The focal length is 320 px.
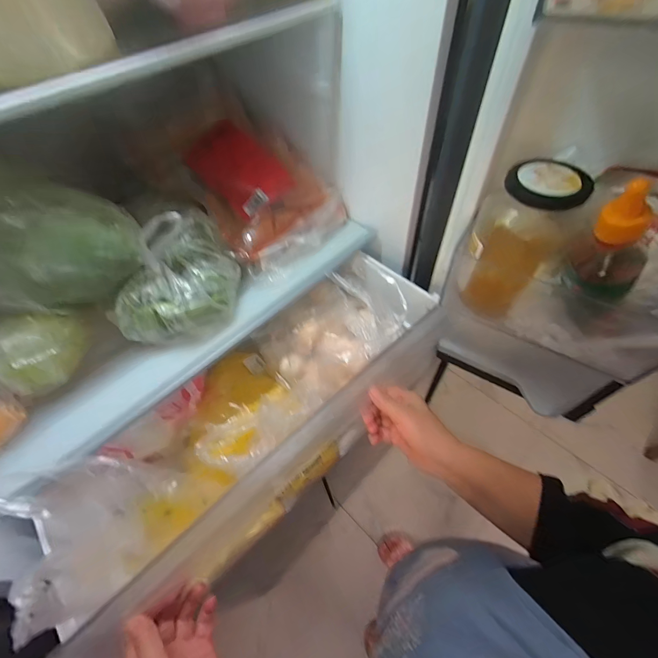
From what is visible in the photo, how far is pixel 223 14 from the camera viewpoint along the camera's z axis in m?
0.34

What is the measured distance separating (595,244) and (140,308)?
0.47 m

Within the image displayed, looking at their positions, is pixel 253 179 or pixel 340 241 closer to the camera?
pixel 253 179

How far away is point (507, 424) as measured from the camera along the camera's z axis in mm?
1437

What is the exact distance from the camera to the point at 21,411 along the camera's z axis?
0.37m

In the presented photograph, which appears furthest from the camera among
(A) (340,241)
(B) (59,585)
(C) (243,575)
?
(C) (243,575)

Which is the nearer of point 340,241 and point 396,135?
point 396,135

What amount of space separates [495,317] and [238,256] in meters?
0.35

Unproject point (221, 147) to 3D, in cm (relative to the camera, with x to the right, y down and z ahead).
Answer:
(-16.5, -27.7, 49.4)

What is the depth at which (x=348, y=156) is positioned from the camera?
49.3 centimetres

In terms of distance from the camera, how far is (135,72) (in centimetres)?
26.2

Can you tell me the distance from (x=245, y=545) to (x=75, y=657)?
0.635ft

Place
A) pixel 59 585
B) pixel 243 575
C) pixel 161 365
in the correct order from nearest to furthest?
pixel 59 585
pixel 161 365
pixel 243 575

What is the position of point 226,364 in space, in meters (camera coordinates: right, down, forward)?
(-0.188, 0.065, 0.593)

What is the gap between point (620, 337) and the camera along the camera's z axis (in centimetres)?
32.4

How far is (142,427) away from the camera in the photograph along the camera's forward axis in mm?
516

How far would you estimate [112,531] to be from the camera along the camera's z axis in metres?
0.36

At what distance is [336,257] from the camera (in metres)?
0.56

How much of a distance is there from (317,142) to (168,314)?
1.149 feet

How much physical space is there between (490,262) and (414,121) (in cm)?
20.1

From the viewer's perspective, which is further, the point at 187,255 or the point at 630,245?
the point at 187,255

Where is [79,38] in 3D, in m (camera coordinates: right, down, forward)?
(-0.202, -0.235, 0.262)

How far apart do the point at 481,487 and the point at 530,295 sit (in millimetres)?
212
